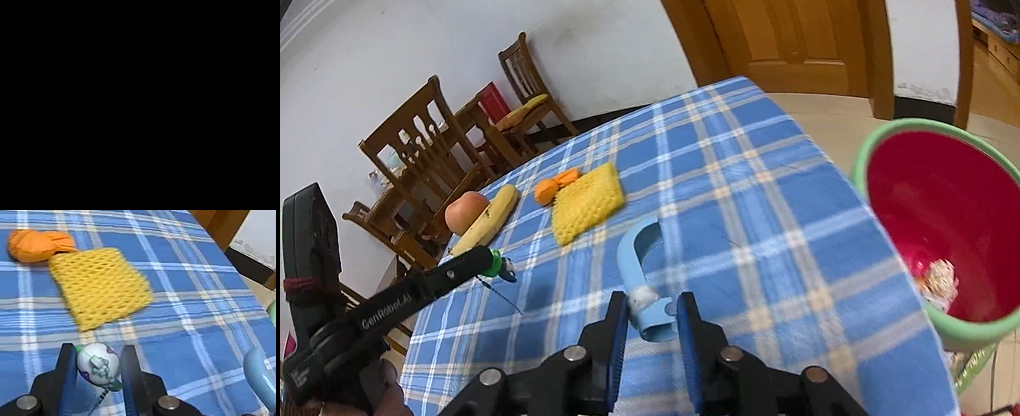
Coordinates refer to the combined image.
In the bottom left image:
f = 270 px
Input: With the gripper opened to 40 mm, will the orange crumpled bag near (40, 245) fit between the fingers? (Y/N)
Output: Y
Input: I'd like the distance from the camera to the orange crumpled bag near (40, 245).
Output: 23.2 cm
